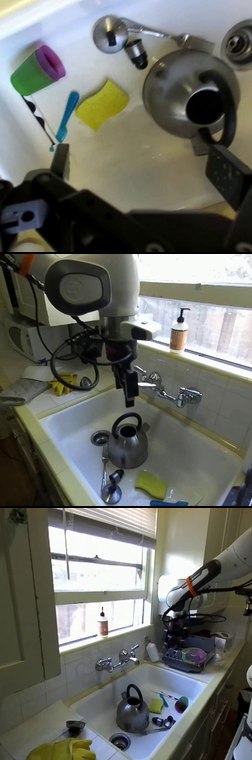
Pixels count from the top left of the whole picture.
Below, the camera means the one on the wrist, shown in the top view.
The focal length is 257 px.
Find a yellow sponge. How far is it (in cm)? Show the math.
Pixel: (103, 105)
Opposite edges: (83, 123), (121, 89)
Span in the image = √((121 - 83)² + (123 - 89)²) = 51 px
Actual span ≈ 11.8 cm
Distance = focal length · actual span / span in the image = 257 · 11.8 / 51 = 59.5 cm
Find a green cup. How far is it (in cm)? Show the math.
Pixel: (27, 75)
Opposite edges: (17, 91), (58, 56)
Span in the image = √((58 - 17)² + (91 - 56)²) = 54 px
Actual span ≈ 11.2 cm
Distance = focal length · actual span / span in the image = 257 · 11.2 / 54 = 53.3 cm
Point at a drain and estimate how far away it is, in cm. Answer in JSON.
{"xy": [246, 43], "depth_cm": 56.9}
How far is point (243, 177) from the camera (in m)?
0.125
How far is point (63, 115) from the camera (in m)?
0.609
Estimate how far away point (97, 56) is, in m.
0.552
